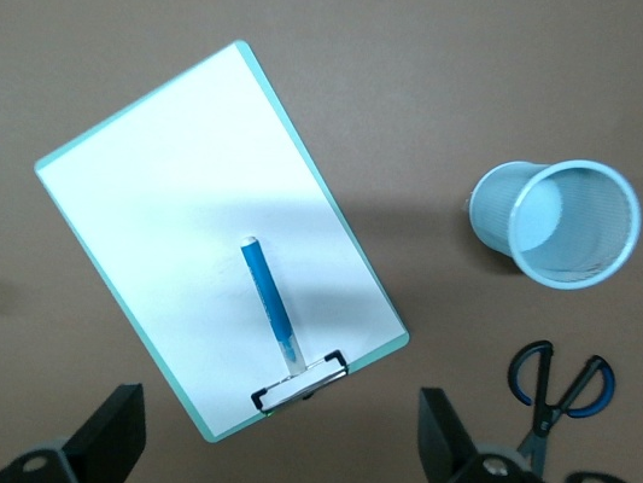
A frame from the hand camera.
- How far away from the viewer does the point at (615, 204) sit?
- Around 33.0 centimeters.
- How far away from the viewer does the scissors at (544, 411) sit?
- Around 44.2 centimeters.
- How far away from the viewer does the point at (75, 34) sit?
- Around 39.6 centimeters.
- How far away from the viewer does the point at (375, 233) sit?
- Around 42.2 centimeters.
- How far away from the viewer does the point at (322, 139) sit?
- Around 40.8 centimeters.
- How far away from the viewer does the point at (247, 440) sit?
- Around 45.8 centimeters.
